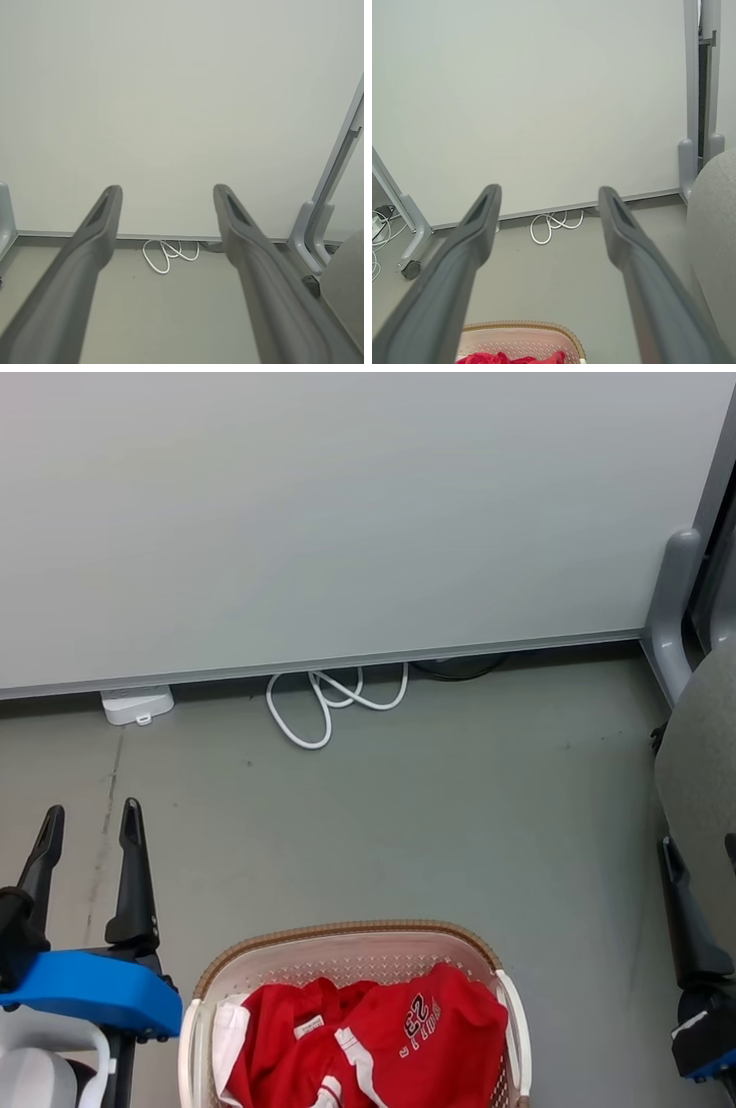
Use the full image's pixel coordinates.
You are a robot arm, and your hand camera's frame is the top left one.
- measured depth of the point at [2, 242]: 69 centimetres
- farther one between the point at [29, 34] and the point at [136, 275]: the point at [136, 275]
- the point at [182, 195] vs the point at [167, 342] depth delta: 16 centimetres
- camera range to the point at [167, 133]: 67 centimetres
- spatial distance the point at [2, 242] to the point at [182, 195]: 54 centimetres
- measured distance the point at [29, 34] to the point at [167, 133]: 39 centimetres
